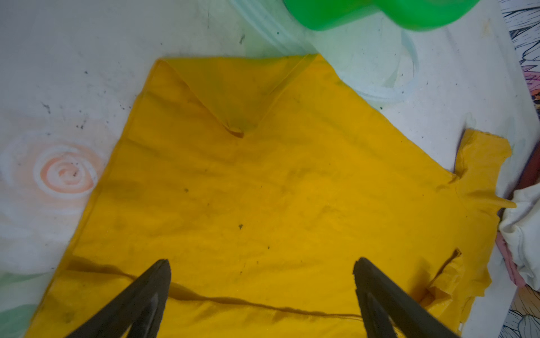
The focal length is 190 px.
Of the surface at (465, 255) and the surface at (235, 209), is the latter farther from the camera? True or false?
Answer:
False
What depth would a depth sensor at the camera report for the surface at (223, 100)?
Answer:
14.5 centimeters
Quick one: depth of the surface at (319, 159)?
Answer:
19.3 centimeters
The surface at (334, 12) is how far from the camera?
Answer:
13.4 centimeters
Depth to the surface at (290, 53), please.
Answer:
17.1 centimeters
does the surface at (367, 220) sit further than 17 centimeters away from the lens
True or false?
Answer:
True
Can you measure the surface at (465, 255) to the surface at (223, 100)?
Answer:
49.4 centimeters
